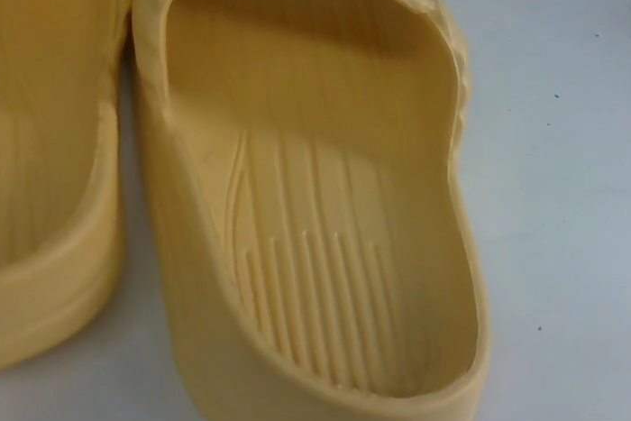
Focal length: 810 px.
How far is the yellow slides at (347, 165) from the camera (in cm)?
23.0
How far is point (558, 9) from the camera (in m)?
0.37
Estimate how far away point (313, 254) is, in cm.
22.3
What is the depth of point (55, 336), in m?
0.19
